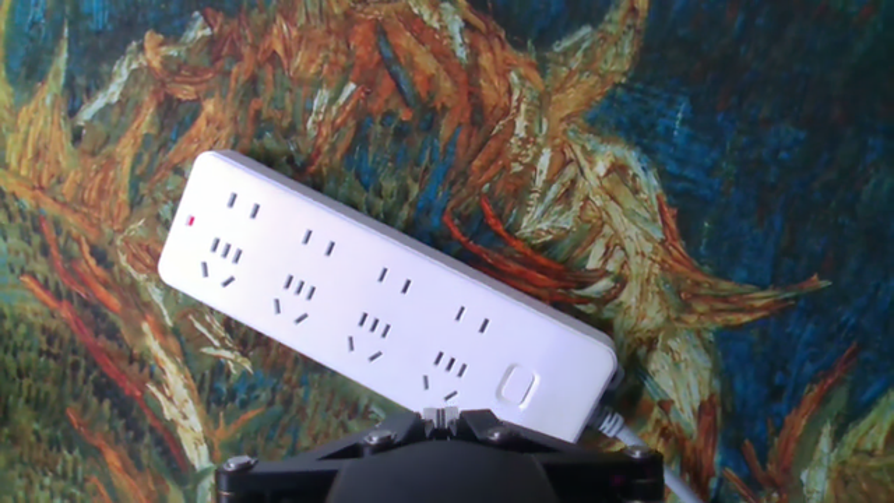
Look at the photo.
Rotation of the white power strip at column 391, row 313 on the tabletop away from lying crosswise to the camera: 24°
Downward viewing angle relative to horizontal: 74°
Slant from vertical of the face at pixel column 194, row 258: 89°
